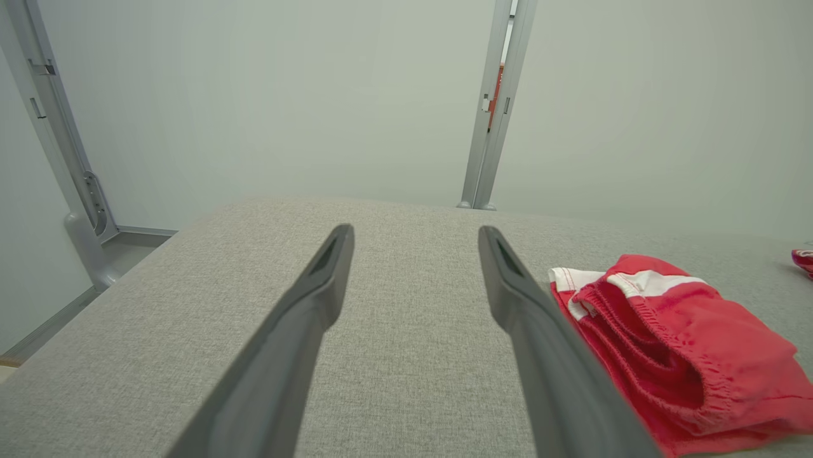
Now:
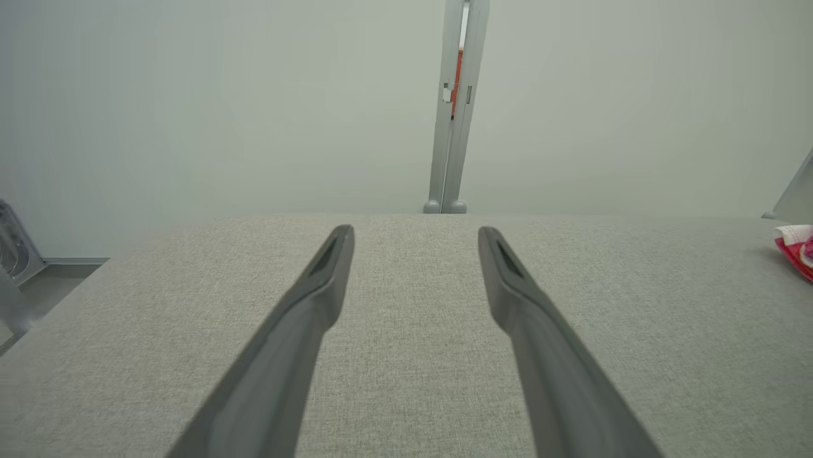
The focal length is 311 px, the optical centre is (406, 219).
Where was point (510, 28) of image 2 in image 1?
[550, 46]
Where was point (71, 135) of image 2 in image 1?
[155, 119]
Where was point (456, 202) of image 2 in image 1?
[487, 205]
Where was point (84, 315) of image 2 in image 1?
[182, 256]
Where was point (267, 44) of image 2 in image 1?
[330, 51]
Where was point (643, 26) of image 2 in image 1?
[681, 48]
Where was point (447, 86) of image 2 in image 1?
[487, 97]
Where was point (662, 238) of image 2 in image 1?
[681, 245]
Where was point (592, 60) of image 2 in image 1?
[628, 78]
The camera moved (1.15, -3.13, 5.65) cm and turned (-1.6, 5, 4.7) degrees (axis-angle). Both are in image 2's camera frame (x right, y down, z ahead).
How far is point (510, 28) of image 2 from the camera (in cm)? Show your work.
In image 1: (550, 46)
Lens distortion: small
Without the rotation = (550, 46) rotated by (1.6, -5, -4.7) degrees = (506, 31)
Shift in x = 506 - 510 = -4 px, too small to triangulate
Depth ≈ 57.6 cm
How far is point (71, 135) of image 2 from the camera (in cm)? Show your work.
In image 1: (155, 119)
Lens distortion: too large to triangulate
Depth ≈ 60.4 cm
